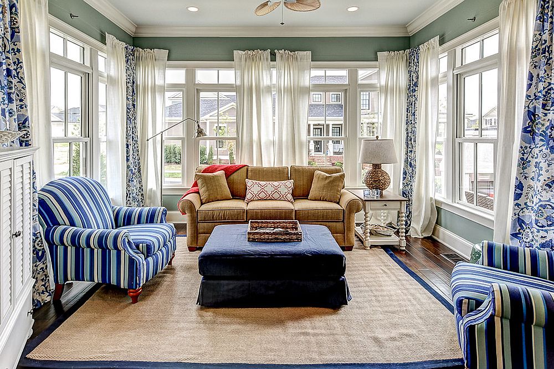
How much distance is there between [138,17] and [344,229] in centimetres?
363

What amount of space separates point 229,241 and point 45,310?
4.53 feet

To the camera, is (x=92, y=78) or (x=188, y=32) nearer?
(x=92, y=78)

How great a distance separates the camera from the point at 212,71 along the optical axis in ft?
19.3

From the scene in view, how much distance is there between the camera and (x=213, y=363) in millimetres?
2252

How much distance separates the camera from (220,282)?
303 cm

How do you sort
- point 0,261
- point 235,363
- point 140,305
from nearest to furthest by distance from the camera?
point 0,261, point 235,363, point 140,305

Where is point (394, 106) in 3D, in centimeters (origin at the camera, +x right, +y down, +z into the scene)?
(157, -105, 564)

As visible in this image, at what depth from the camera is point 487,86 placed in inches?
164

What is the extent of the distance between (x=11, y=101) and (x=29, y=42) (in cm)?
66

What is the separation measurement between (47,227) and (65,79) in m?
1.78

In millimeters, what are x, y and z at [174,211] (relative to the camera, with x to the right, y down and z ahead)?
(-1462, 380, 6027)

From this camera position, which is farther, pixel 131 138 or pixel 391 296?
pixel 131 138

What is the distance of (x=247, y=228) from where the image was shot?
377cm

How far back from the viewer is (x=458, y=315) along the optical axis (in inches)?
86.0

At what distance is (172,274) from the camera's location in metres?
3.79

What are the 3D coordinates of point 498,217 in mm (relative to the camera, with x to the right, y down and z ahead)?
(1870, 276, 3561)

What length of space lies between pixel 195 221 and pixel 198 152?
5.34ft

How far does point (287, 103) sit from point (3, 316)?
14.1 ft

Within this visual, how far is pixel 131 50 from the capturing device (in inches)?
214

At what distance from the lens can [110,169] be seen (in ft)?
16.5

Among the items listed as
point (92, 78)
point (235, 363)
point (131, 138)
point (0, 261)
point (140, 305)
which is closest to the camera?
point (0, 261)

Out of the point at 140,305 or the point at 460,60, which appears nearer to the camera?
the point at 140,305
